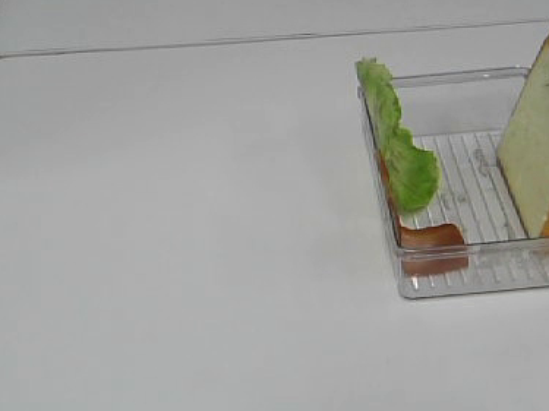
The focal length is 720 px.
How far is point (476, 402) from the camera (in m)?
0.418
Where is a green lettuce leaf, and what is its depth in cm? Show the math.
Position in the image: (412, 164)
Endpoints: (381, 64), (422, 208)
Size in pixels = sqrt((422 - 381)**2 + (208 - 64)**2) = 150 px
Physical size ~ 10.4 cm
Distance = focal length * physical size / size in pixels = 720 * 10.4 / 150 = 49.9 cm
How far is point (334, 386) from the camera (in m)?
0.428
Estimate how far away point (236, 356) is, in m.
0.445
